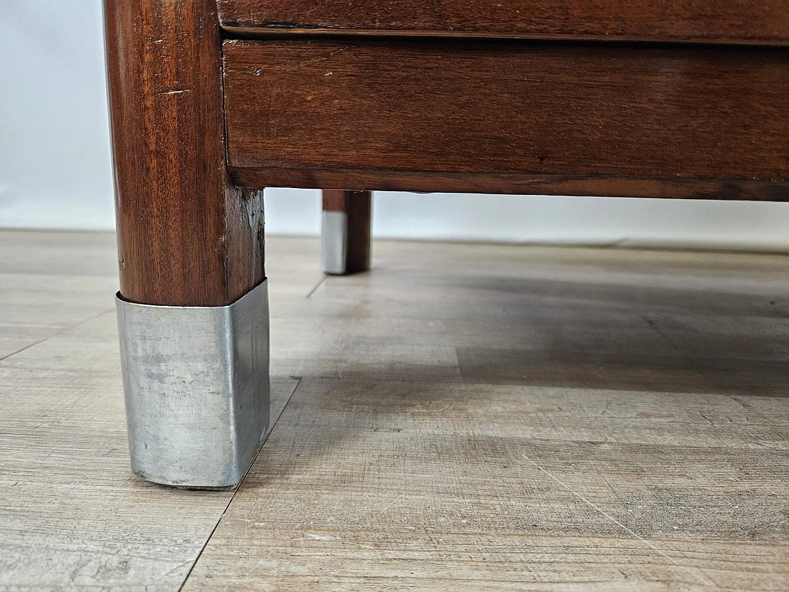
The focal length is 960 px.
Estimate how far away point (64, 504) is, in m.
0.485
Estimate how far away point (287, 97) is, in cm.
46.9
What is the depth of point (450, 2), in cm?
45.6
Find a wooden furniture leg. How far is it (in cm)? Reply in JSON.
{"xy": [346, 231], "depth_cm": 98.6}
